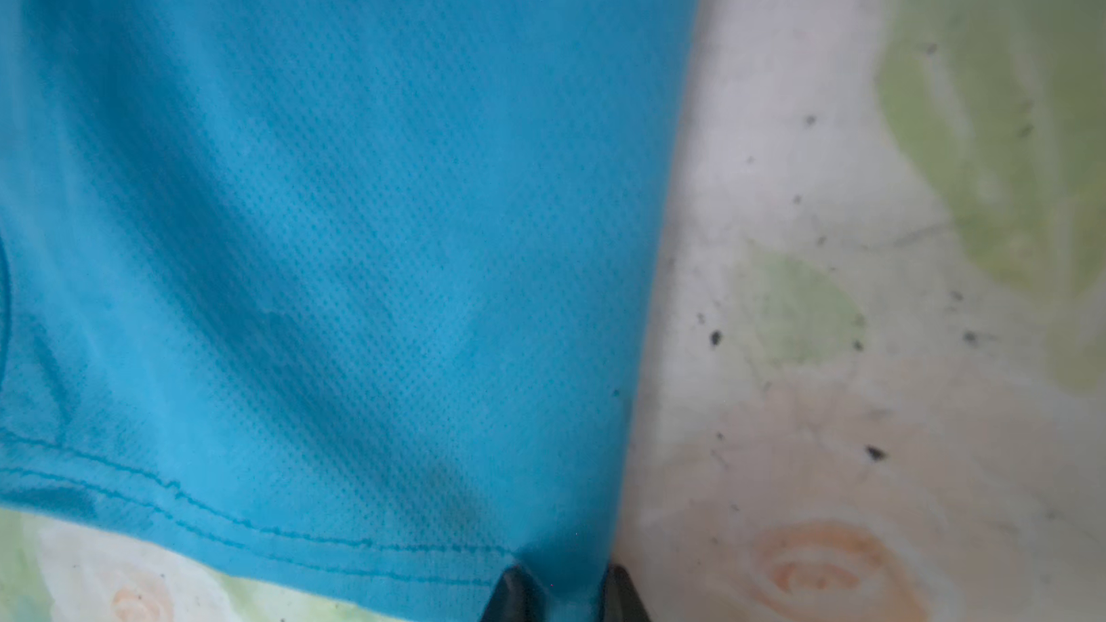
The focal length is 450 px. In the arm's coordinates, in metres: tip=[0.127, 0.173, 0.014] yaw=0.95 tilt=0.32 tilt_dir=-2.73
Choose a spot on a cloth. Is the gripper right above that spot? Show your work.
Cloth: at (298, 160)
Going straight down, the gripper lands at: (558, 592)
Offset right in the picture: about -0.046 m
Offset up in the picture: about 0.079 m
Picture right, in the arm's axes = (cos(yaw), sin(yaw)) = (cos(0.95), sin(0.95)) = (0.582, 0.813)
Picture up, in the arm's axes = (-sin(yaw), cos(yaw)) = (-0.813, 0.582)
Move = offset right * picture right + offset up * picture up = -0.046 * (0.582, 0.813) + 0.079 * (-0.813, 0.582) = (-0.091, 0.009) m
New position = tip + move = (0.127, 0.173) + (-0.091, 0.009) = (0.036, 0.182) m
Length of the move = sqrt((-0.091)^2 + 0.009^2) = 0.091 m
Lined up (within 0.02 m)? 0.091 >= 0.02, so no
